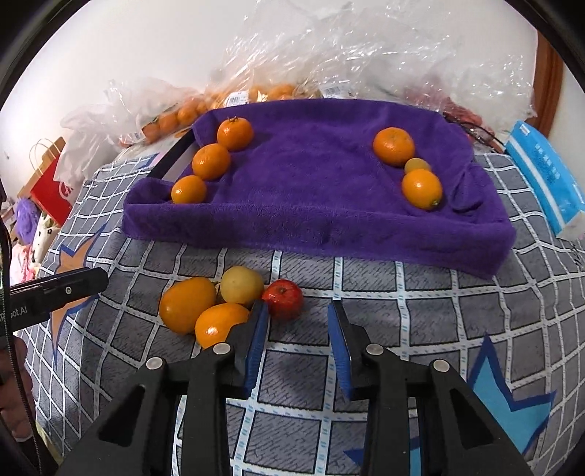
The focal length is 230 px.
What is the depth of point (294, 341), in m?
0.125
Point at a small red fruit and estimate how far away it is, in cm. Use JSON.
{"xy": [283, 298], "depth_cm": 11.7}
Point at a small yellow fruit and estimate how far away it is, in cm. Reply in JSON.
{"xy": [417, 167], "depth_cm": 16.8}
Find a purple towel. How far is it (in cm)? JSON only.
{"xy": [314, 190], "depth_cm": 18.8}
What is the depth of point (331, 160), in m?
0.209
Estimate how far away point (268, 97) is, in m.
0.286
